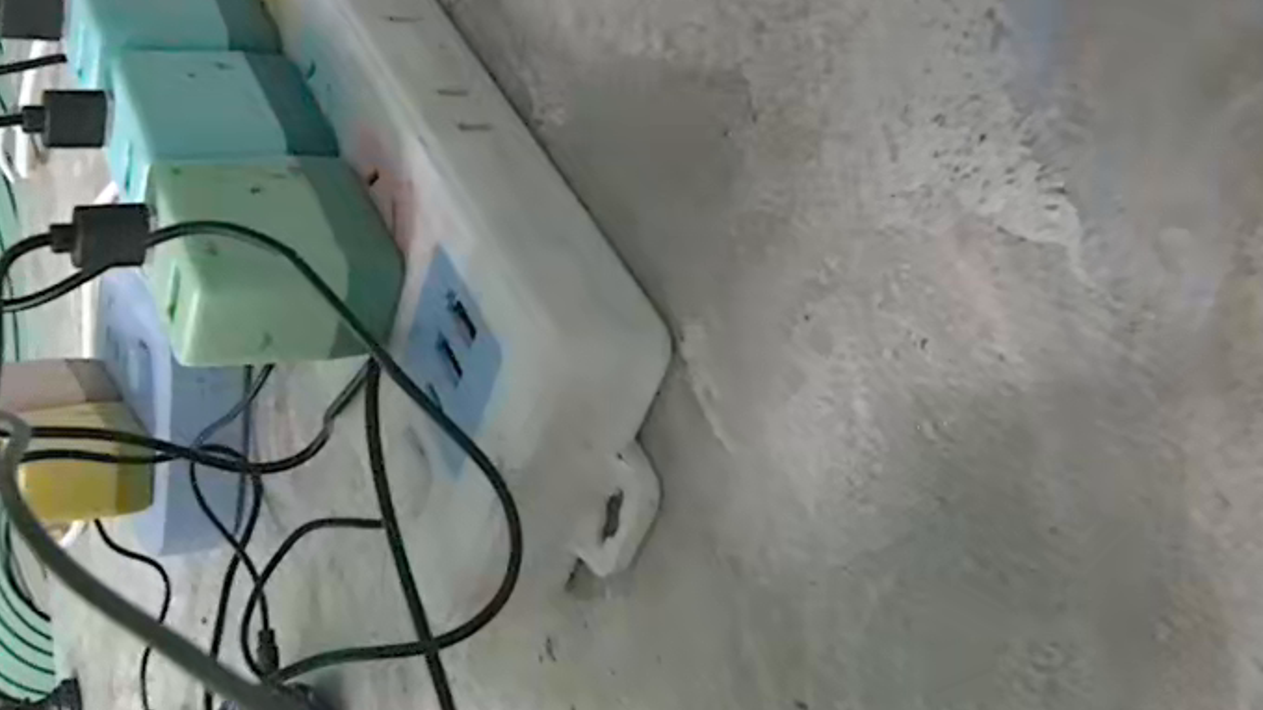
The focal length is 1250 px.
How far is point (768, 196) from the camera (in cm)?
21.9
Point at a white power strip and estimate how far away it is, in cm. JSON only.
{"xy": [526, 316], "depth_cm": 23.5}
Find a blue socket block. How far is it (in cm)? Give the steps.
Pixel: (205, 108)
Endpoints: (107, 132), (305, 87)
Size in the image = √((305 - 107)² + (132 - 87)²) = 203 px
Actual size ≈ 4.8 cm
Distance = focal length · actual size / size in the image = 1250 · 4.8 / 203 = 29.6 cm
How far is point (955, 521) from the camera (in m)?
0.188
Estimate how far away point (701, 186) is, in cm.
23.3
